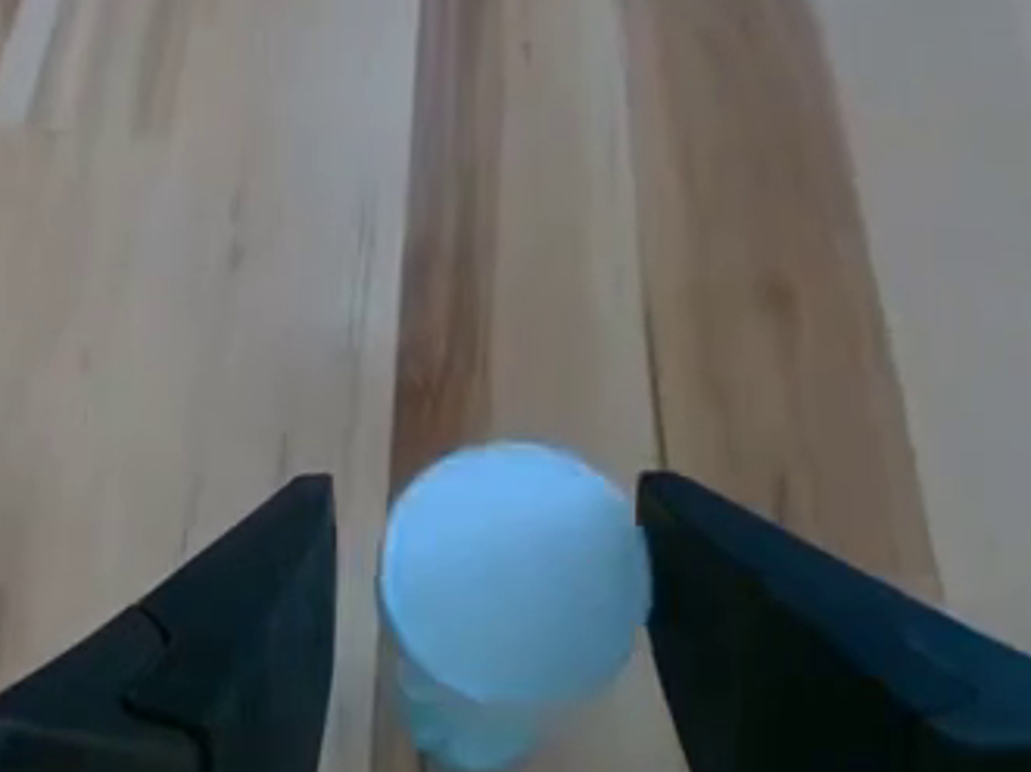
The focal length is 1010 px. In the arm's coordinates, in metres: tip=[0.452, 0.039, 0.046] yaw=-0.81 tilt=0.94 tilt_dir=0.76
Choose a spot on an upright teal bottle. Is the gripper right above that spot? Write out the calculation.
Upright teal bottle: at (515, 596)
Going straight down, the gripper lands at: (504, 512)
Error right in the picture ~ 0.000 m
Error up in the picture ~ -0.012 m
Picture right, in the arm's axes = (cos(yaw), sin(yaw)) = (cos(-0.81), sin(-0.81)) = (0.689, -0.724)
Picture up, in the arm's axes = (-sin(yaw), cos(yaw)) = (0.724, 0.689)
Move = error right * picture right + error up * picture up = 0.000 * (0.689, -0.724) + (-0.012) * (0.724, 0.689) = (-0.009, -0.008) m
New position = tip + move = (0.452, 0.039) + (-0.009, -0.008) = (0.443, 0.031) m
Length of the move = sqrt((-0.009)**2 + (-0.008)**2) = 0.012 m
Lined up (within 0.02 m)? 0.012 < 0.02, so yes
